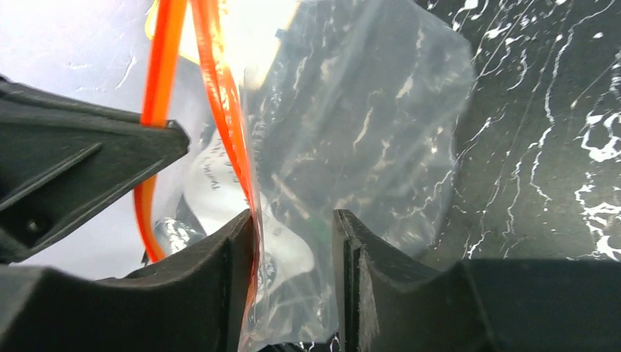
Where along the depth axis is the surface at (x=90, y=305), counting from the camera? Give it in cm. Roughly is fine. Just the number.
4
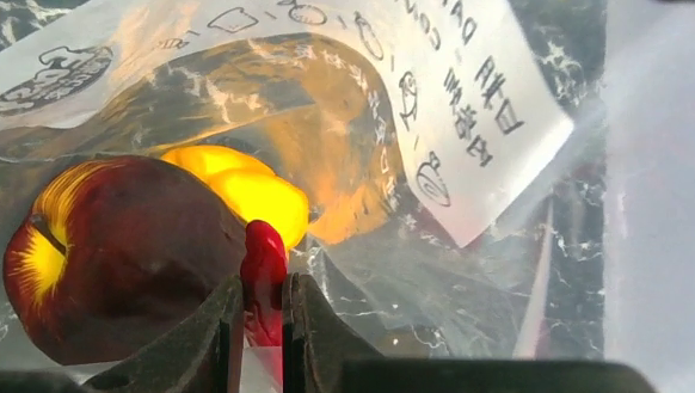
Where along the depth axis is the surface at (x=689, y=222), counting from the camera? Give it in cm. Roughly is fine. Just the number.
55
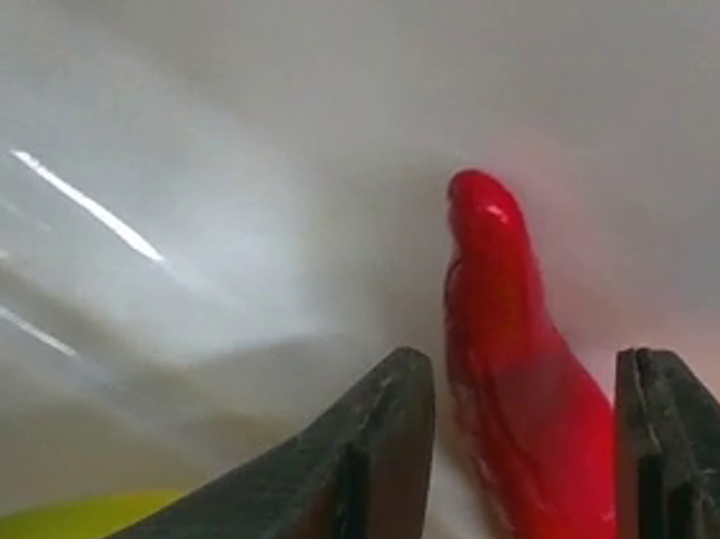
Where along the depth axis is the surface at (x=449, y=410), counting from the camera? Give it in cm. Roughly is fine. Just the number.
17
